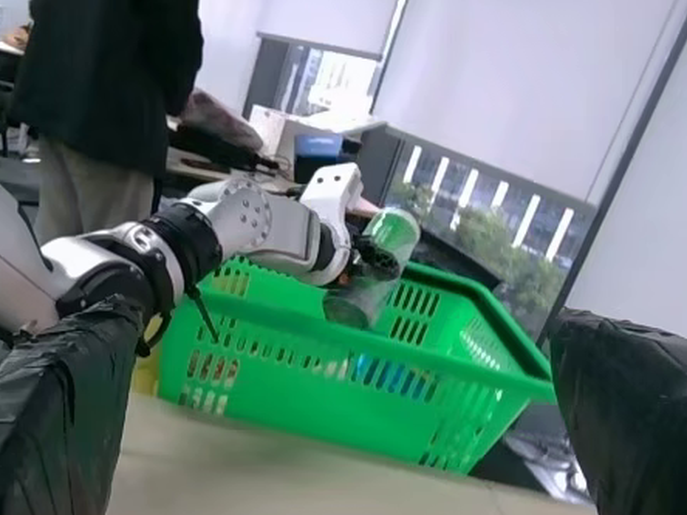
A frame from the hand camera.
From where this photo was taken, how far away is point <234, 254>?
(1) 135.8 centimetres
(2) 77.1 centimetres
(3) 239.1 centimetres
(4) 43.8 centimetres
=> (4) 43.8 centimetres
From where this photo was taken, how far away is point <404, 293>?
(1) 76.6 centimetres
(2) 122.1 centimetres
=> (1) 76.6 centimetres
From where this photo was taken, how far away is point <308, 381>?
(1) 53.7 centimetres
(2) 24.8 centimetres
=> (1) 53.7 centimetres
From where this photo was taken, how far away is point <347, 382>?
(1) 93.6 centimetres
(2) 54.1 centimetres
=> (2) 54.1 centimetres
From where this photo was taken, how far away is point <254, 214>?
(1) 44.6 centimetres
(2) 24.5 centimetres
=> (1) 44.6 centimetres
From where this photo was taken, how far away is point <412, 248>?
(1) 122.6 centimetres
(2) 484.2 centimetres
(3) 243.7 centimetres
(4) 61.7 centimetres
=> (4) 61.7 centimetres
